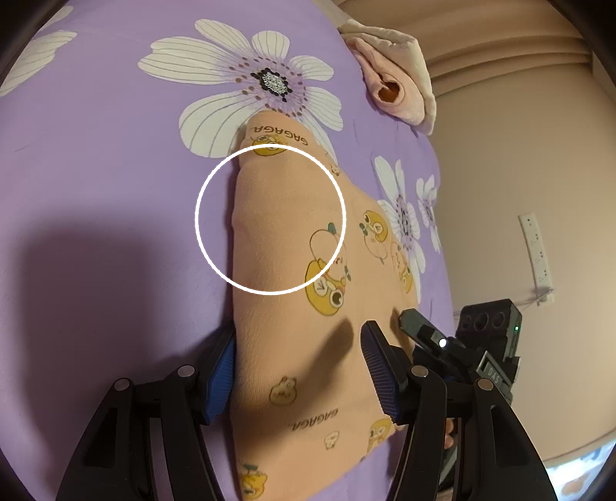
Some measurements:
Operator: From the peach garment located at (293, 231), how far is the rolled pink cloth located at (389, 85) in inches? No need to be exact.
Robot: 15 inches
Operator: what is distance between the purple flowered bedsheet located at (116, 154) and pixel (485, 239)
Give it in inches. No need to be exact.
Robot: 47 inches
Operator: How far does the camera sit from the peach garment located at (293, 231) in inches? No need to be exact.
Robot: 4 inches
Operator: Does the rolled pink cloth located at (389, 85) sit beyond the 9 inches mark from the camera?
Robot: yes
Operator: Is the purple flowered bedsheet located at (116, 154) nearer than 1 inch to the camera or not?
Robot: no
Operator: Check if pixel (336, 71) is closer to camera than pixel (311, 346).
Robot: no
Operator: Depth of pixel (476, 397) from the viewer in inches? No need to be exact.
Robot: 2 inches
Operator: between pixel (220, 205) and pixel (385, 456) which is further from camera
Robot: pixel (385, 456)
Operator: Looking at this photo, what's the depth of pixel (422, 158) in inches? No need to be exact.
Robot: 21 inches
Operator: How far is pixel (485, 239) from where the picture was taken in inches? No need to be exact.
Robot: 34 inches
